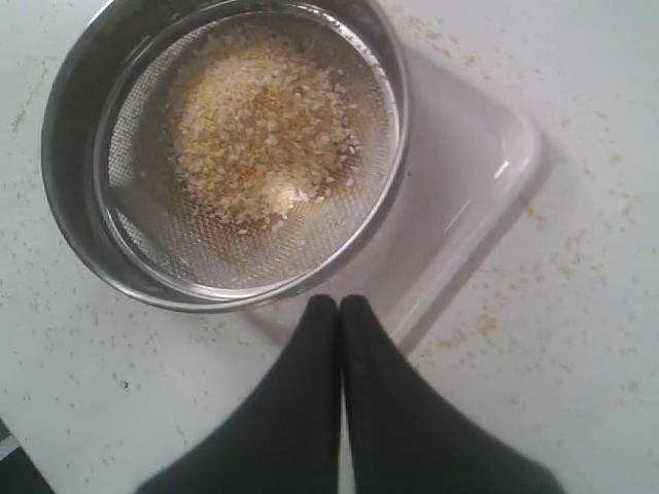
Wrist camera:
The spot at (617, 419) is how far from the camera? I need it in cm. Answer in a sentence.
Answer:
It's about 25.1 cm away.
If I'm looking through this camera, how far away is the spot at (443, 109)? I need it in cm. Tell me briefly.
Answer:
30.6 cm.
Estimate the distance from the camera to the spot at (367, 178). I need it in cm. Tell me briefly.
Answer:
About 26.8 cm from the camera.
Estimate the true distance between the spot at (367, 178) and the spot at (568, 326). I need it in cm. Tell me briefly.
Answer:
About 13.0 cm.
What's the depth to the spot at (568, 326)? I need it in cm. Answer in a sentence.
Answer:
The depth is 26.6 cm.
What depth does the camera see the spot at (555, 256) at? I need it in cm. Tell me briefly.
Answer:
Maybe 27.5 cm.
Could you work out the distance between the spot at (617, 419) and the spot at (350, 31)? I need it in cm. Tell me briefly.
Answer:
Around 24.0 cm, point to point.
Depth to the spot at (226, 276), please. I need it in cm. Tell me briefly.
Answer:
Depth: 27.3 cm.
